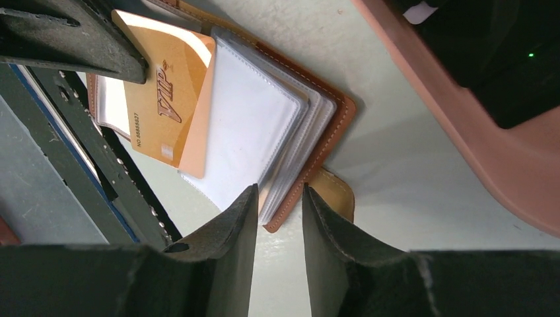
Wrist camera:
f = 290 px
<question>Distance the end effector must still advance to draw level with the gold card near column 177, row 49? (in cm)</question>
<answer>4.6 cm</answer>
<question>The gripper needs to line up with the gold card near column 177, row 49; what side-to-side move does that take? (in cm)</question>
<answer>4.9 cm to the left</answer>
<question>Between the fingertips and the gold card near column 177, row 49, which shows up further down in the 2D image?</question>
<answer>the fingertips</answer>
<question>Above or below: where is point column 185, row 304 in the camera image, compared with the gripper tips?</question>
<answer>below</answer>
